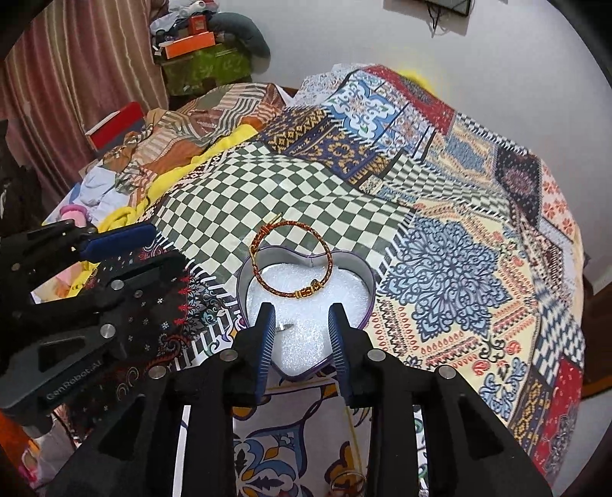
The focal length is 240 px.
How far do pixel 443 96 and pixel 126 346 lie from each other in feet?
4.633

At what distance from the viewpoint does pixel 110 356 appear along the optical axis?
6.3 centimetres

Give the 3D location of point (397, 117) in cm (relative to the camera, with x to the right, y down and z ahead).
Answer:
(18.4, -25.1, 35.8)

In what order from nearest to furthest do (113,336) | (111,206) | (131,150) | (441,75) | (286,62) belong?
1. (113,336)
2. (111,206)
3. (131,150)
4. (441,75)
5. (286,62)

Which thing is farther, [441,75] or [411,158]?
[441,75]

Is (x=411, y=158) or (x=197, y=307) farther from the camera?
(x=411, y=158)

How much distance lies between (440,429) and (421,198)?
0.909ft

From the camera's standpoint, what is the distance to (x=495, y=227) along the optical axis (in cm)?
20.9

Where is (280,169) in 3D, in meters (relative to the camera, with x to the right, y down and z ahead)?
(-0.020, -0.095, 0.258)

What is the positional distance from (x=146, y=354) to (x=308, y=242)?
16.9 centimetres

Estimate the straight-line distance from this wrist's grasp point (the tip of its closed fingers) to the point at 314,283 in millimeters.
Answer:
46

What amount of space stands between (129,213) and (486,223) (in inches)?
25.73

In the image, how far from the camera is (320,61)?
1026 mm

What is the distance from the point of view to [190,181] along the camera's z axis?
298mm

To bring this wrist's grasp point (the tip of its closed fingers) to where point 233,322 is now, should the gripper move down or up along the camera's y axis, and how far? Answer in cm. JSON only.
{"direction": "down", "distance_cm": 2.0}

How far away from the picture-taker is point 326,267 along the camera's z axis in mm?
180

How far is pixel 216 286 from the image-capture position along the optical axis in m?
0.193

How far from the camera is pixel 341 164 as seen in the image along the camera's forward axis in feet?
0.951

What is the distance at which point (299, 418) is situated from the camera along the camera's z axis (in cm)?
12.7

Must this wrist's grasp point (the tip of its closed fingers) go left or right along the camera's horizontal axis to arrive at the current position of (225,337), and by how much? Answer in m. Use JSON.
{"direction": "left", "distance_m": 0.059}

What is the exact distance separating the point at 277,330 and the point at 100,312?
112 mm

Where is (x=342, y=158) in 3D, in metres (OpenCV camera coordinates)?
(0.062, -0.130, 0.307)

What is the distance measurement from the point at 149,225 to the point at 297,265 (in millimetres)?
115

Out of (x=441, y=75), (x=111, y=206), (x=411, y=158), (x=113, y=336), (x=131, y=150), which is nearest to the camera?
(x=113, y=336)

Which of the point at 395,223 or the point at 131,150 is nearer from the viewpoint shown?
the point at 395,223

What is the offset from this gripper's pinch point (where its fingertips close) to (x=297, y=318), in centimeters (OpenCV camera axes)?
(-0.2, 0.9, 3.1)

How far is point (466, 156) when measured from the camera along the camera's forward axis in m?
0.394
